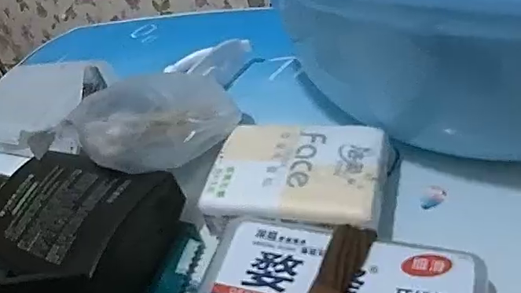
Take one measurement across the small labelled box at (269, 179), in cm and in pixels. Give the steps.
Real size ≈ 6.3 cm
Opposite edges: (207, 179), (383, 179)
Size in the image = 383 - 207 = 176 px
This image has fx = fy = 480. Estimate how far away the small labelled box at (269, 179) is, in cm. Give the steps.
Depth = focal length · real size / size in the image = 480 · 6.3 / 176 = 17.2 cm
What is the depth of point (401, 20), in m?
0.130
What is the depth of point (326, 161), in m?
0.171
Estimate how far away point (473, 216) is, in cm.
17.3
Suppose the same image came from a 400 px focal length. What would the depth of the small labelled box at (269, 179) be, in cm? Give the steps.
Depth = focal length · real size / size in the image = 400 · 6.3 / 176 = 14.3 cm
